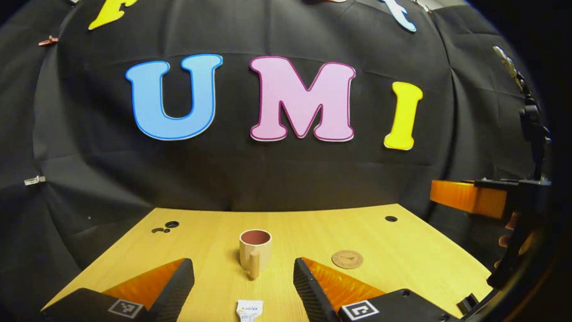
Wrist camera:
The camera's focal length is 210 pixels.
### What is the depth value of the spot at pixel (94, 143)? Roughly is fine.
53 cm.

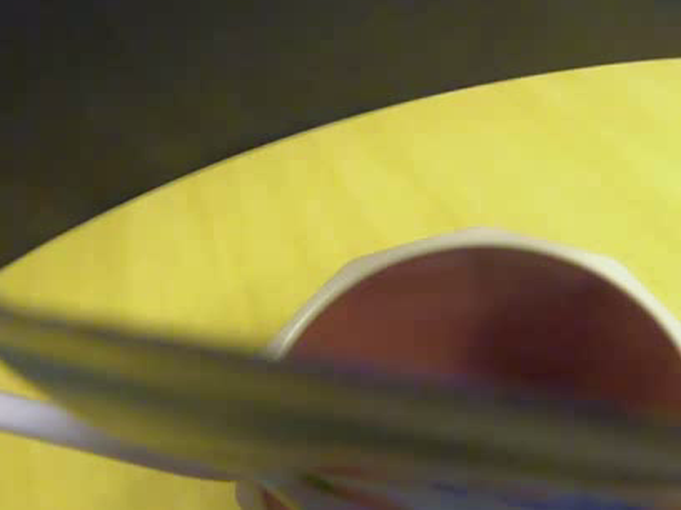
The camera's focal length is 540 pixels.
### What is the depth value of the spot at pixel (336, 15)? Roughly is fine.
31 cm.

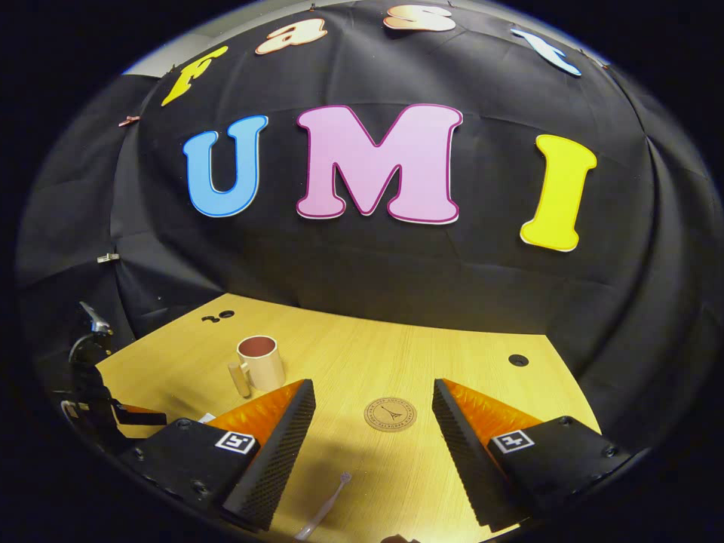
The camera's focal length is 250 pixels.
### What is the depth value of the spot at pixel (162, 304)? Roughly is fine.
77 cm.

